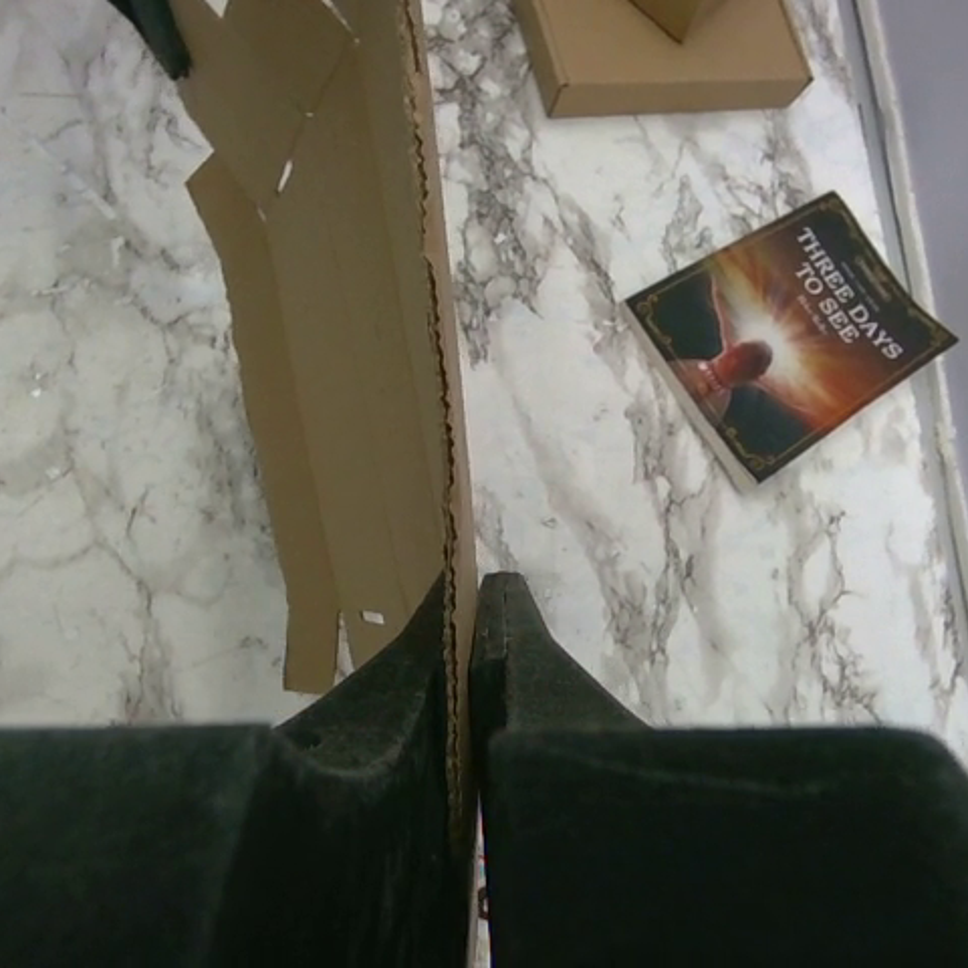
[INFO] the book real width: 142 mm
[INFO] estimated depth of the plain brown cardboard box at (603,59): 521 mm
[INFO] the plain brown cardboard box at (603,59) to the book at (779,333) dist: 216 mm
